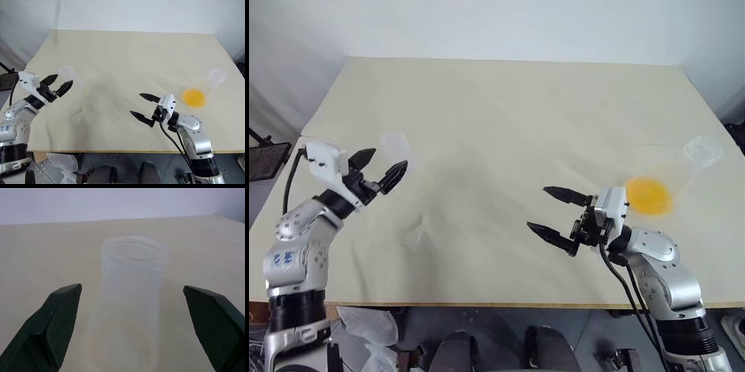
depth from camera for pixel (x=228, y=344)
[m] Format: JSON

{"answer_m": 0.061}

distance from camera to pixel (x=221, y=329) (m)? Format: JSON

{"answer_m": 0.064}

What's the spatial distance between pixel (x=60, y=310) and pixel (x=240, y=359) (m)? Format: JSON

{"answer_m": 0.075}

